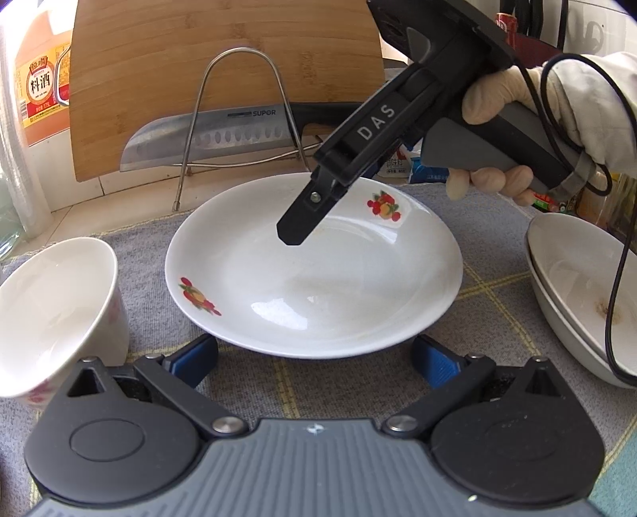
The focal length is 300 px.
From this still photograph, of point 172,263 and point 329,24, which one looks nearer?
point 172,263

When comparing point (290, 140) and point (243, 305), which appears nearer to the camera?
point (243, 305)

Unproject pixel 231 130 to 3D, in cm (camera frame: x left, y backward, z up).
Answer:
(8.0, -25.9, 13.2)

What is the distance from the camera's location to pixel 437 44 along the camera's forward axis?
0.362ft

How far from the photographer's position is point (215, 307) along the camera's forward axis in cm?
15.6

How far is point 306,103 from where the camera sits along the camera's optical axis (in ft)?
0.870

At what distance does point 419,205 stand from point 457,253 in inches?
2.47

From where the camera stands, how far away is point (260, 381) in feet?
0.449

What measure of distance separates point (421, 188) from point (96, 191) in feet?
1.368

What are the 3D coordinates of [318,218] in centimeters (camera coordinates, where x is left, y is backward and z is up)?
(-0.2, -16.0, 2.6)

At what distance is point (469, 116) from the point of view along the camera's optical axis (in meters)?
0.138

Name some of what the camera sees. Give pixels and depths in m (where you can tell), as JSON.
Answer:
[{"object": "bamboo cutting board", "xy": [198, 59], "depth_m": 0.228}, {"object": "knife", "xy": [214, 140], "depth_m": 0.260}, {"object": "white floral bowl", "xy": [55, 314]}, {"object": "wire rack", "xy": [239, 119]}]

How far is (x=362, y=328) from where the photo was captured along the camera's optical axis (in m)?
0.152

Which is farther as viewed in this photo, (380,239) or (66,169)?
(66,169)

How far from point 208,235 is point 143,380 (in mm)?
134

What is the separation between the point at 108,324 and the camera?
10.6cm

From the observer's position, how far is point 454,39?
10.5 cm

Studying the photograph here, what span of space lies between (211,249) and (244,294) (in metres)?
0.043
